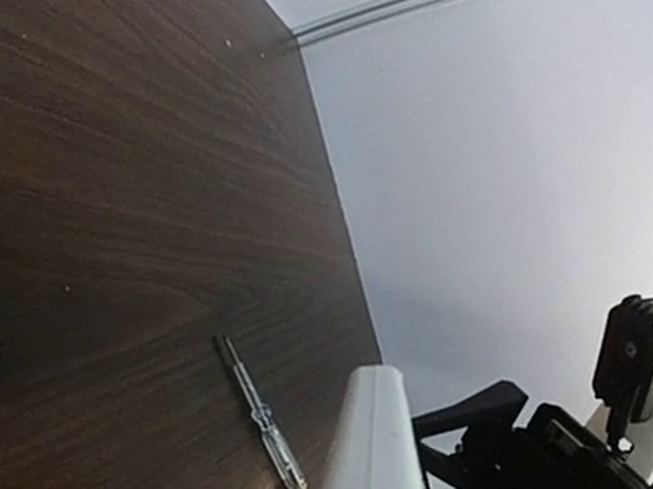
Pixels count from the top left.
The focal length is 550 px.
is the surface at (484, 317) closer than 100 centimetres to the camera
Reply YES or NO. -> YES.
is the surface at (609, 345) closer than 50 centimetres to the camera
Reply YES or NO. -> YES.
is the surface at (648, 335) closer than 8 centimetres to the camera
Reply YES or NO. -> NO.
